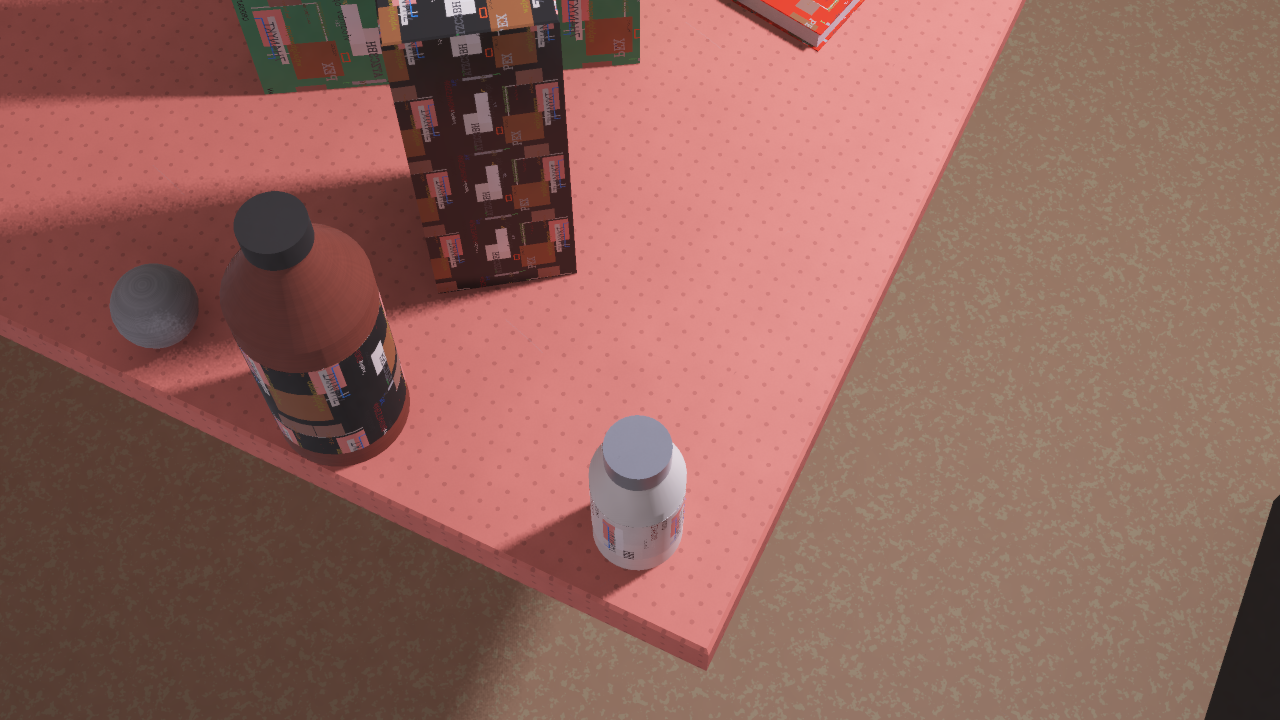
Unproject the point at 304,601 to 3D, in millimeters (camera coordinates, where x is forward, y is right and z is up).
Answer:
(1350, -302, -217)

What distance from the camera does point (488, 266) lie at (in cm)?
76.8

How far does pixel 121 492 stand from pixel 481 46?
921 mm

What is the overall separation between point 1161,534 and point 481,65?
3.192 ft

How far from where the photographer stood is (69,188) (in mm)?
814

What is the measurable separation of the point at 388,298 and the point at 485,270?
0.055m

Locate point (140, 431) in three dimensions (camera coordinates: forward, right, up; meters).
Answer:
(1.427, -0.475, -0.068)

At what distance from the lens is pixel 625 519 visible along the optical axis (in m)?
0.658

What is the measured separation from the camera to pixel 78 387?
1449 millimetres

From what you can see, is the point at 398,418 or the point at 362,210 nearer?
the point at 398,418

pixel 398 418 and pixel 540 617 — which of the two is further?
pixel 540 617

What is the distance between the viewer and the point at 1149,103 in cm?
160.8

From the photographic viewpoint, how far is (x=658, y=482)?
0.645m

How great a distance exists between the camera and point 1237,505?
1395 millimetres

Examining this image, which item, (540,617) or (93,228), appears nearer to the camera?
(93,228)

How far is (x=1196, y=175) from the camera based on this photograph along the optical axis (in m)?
1.565

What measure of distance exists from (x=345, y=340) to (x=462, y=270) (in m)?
0.136

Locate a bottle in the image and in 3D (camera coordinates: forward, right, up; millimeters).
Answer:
(637,494), at (648, -1, -58)
